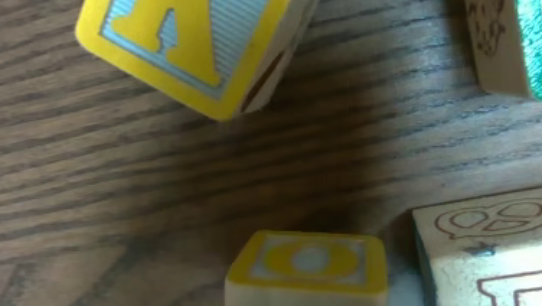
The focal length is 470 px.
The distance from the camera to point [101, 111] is 114 millimetres.
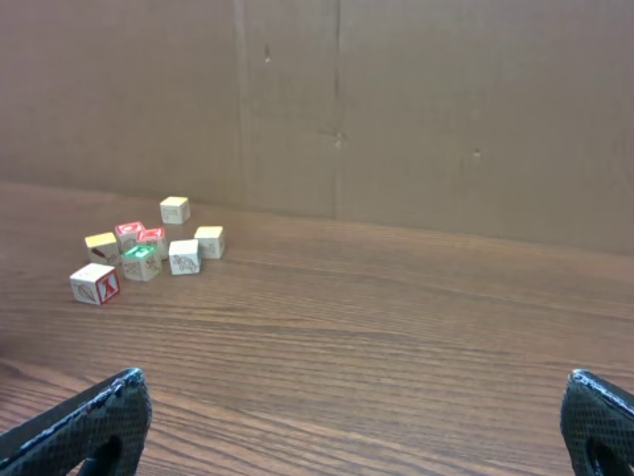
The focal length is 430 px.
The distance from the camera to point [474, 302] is 447 millimetres.
